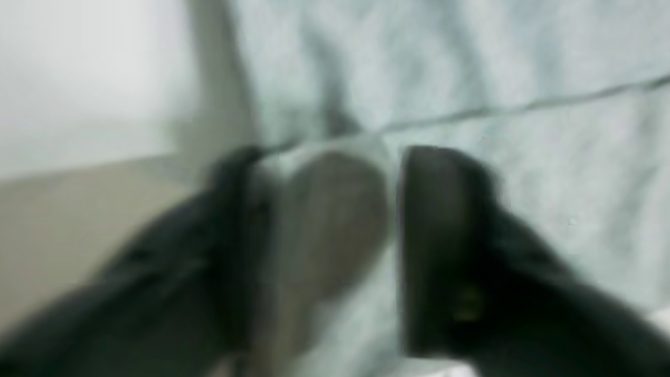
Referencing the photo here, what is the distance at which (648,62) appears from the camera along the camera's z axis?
142mm

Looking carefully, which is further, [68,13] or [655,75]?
[655,75]

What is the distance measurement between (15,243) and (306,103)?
0.068 m

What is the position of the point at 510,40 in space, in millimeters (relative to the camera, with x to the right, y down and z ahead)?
(45, -38, 127)

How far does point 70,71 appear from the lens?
0.105 m

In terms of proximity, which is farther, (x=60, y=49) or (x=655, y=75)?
(x=655, y=75)

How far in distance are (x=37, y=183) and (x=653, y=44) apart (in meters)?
0.165

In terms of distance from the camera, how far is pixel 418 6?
0.118 meters

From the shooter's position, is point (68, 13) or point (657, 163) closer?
point (68, 13)

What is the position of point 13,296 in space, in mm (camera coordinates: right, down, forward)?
(-67, 23, 103)

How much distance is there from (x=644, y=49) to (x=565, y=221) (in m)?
0.056

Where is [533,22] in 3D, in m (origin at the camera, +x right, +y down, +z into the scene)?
(0.052, -0.043, 0.129)

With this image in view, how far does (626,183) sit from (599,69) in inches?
1.36

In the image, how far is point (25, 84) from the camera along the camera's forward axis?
0.103 metres

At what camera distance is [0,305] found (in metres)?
0.102

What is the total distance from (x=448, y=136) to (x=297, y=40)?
4.3cm

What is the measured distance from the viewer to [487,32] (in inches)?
4.90

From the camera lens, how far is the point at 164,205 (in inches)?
4.38

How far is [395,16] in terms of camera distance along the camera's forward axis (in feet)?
0.384

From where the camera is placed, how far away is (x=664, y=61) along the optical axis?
0.473 feet
